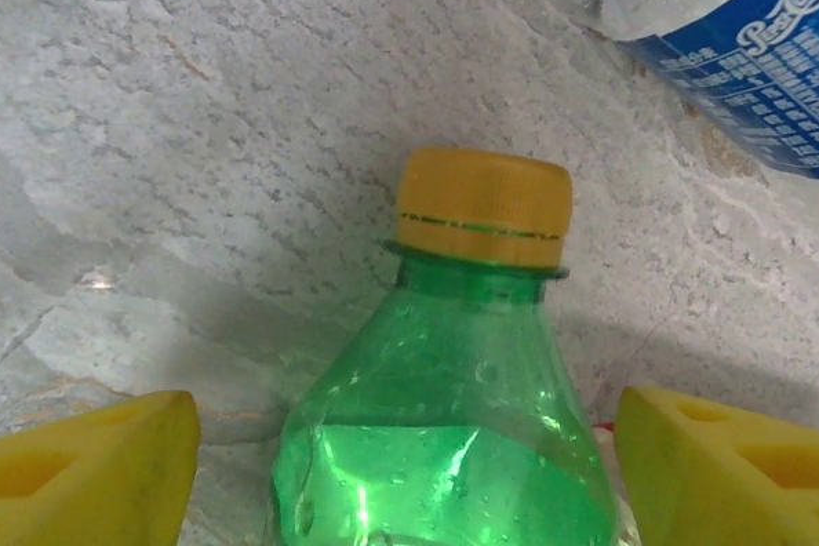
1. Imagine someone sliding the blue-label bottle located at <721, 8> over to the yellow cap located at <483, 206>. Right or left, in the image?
left
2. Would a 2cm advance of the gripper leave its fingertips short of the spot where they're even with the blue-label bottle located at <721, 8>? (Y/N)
N.
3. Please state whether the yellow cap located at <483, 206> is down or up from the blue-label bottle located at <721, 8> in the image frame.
down
